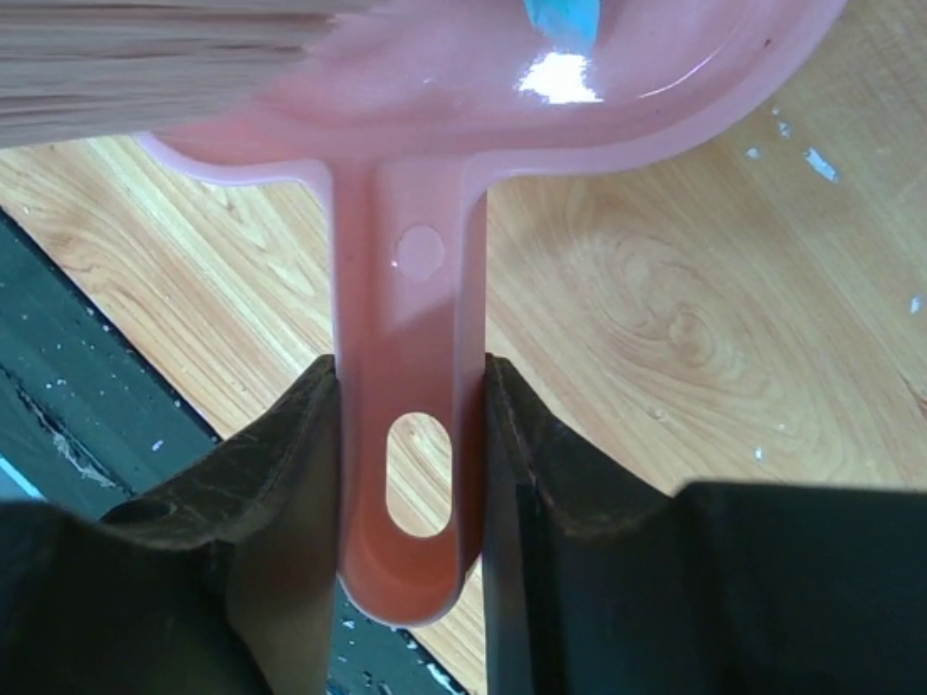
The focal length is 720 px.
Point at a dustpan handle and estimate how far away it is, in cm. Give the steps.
Location: (403, 205)
Opposite edges: (399, 161), (425, 622)
Apparent span = √((425 − 399)² + (622 − 161)²) = 462 px
Physical span ≈ 8.0 cm
Distance from the camera = focal length × physical span / apparent span = 720 × 8.0 / 462 = 12.5 cm
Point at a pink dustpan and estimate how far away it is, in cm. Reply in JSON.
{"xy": [434, 104], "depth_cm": 12.9}
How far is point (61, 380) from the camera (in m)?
0.284
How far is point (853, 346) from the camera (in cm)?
16.5
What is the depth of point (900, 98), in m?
0.138
